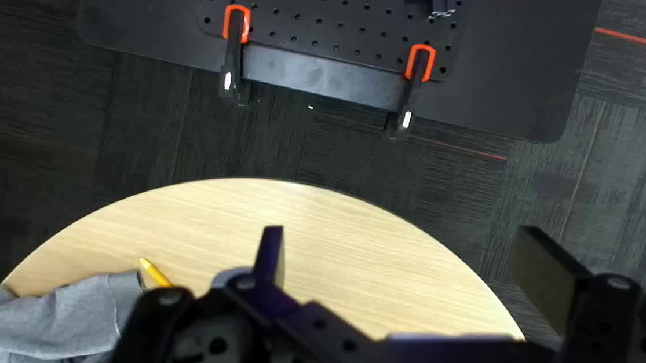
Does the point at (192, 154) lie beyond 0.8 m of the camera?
yes
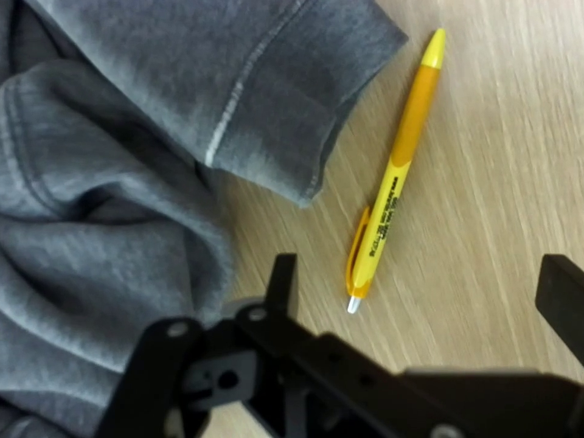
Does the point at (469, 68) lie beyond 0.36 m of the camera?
no
